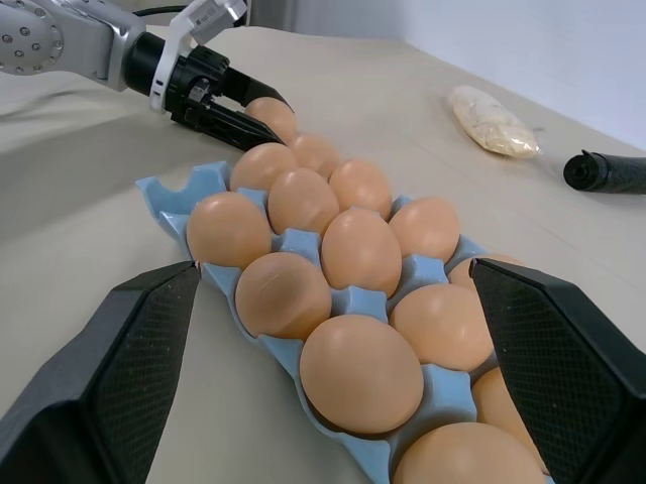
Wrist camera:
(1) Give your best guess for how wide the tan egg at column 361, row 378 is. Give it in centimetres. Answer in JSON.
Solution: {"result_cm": 4.6}
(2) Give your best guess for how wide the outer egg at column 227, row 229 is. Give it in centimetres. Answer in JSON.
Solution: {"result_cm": 4.0}
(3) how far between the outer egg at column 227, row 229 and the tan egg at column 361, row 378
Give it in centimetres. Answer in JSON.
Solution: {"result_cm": 9.3}
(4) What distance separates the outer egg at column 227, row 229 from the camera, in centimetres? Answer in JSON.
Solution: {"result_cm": 19.0}
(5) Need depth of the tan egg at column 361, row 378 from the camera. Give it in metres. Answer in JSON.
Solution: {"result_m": 0.141}
